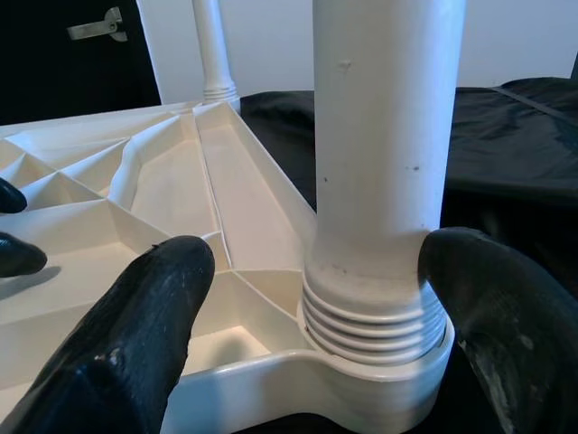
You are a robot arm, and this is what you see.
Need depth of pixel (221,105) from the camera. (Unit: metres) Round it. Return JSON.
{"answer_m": 0.48}
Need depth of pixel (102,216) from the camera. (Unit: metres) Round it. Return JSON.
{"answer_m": 0.21}
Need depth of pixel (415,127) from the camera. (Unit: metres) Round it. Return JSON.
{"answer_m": 0.09}
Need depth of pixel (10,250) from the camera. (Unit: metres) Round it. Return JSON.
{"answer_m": 0.18}
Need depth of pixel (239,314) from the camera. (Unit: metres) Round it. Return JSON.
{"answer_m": 0.16}
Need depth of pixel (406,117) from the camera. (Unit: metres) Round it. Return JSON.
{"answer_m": 0.09}
